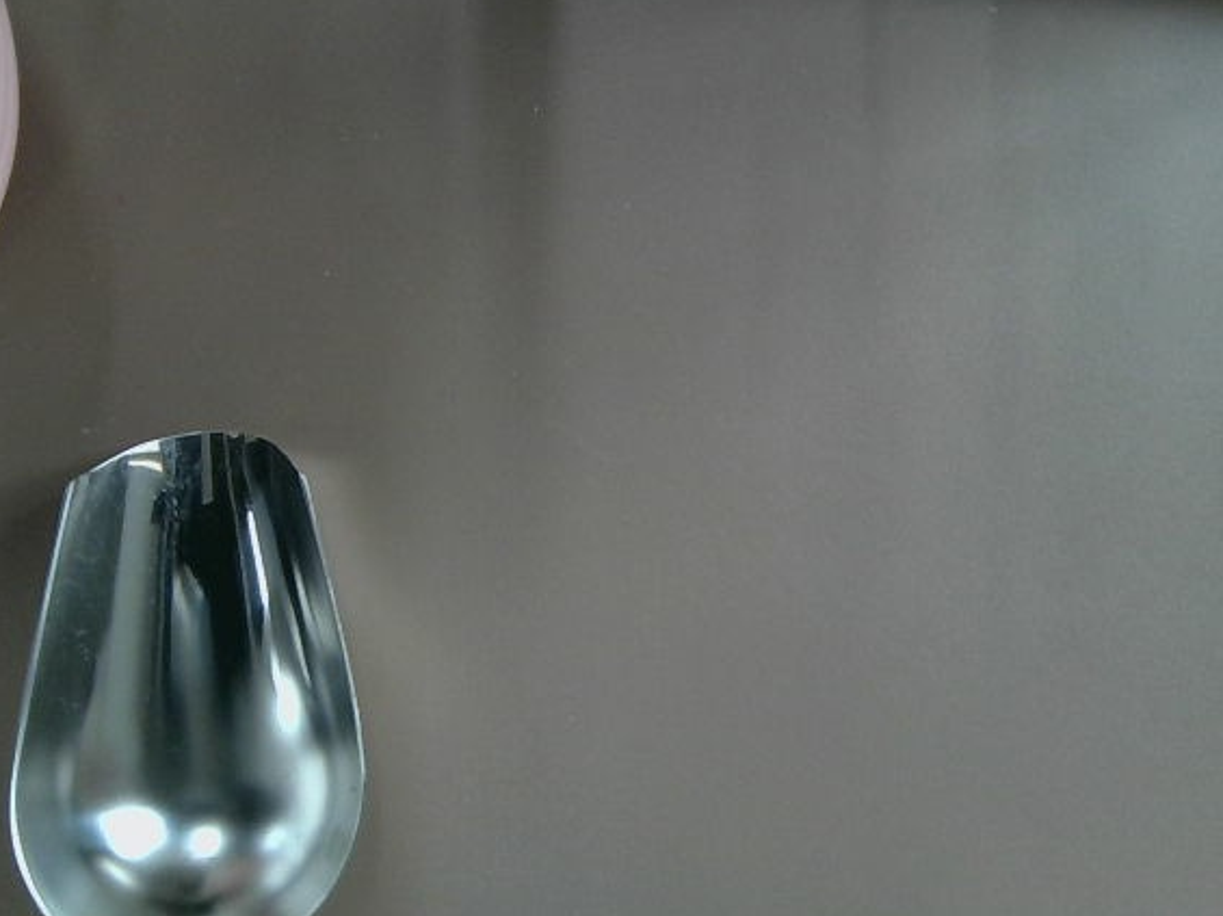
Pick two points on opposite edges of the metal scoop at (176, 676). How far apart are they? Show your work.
Real size ≈ 8.9 cm
Edge pixels: (27, 676), (351, 676)
Size in the image = 351 - 27 = 324 px
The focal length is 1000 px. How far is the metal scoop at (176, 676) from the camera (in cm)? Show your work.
Distance from the camera = focal length × real size / size in the image = 1000 × 8.9 / 324 = 27.5 cm
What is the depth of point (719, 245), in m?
0.316
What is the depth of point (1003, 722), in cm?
32.4
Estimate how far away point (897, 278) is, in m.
0.319
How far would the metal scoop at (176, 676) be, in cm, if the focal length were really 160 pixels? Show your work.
Distance from the camera = focal length × real size / size in the image = 160 × 8.9 / 324 = 4.4 cm
